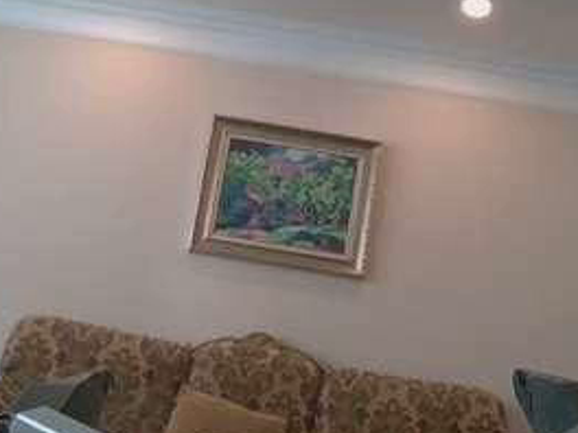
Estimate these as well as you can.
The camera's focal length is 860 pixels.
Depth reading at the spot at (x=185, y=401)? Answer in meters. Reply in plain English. I'd estimate 3.37 m.
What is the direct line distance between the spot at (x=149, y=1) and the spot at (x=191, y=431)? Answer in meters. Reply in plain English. Somewhere around 2.03 m.
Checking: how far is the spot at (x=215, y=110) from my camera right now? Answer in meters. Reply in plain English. I'd say 4.01 m.
